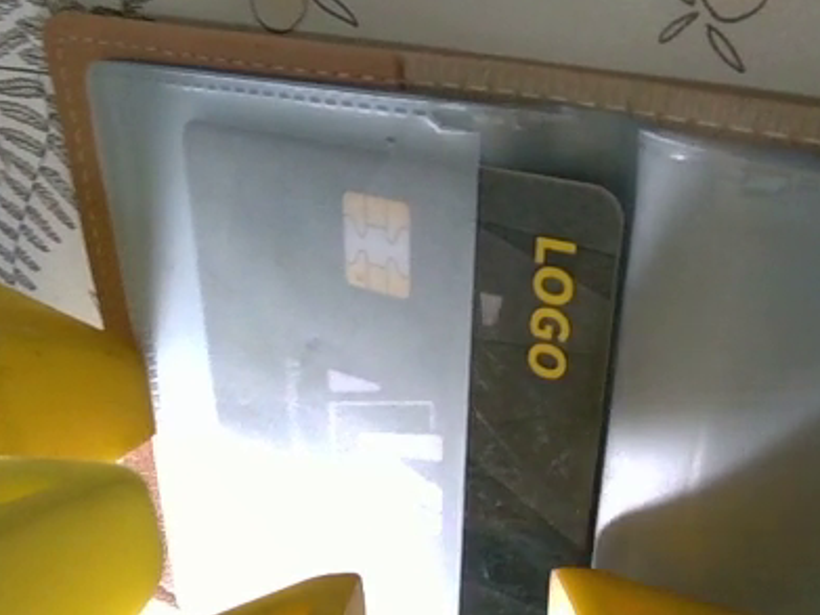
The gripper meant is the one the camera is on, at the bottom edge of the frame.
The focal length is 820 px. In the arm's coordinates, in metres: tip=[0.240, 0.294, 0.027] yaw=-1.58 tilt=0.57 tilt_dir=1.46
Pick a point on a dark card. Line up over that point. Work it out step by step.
Dark card: pixel (537, 427)
Going straight down, the gripper lands at: (496, 566)
Gap right in the image ~ 0.006 m
Gap up in the image ~ 0.021 m
Image right, in the arm's axes = (cos(yaw), sin(yaw)) = (cos(-1.58), sin(-1.58)) = (-0.009, -1.000)
Image up, in the arm's axes = (-sin(yaw), cos(yaw)) = (1.000, -0.009)
Move = gap right * image right + gap up * image up = 0.006 * (-0.009, -1.000) + 0.021 * (1.000, -0.009) = (0.021, -0.006) m
Goal = tip + move = (0.240, 0.294) + (0.021, -0.006) = (0.261, 0.288) m
Length of the move = sqrt(0.021**2 + (-0.006)**2) = 0.022 m
Already lined up (within 0.02 m)? 0.022 >= 0.02, so no
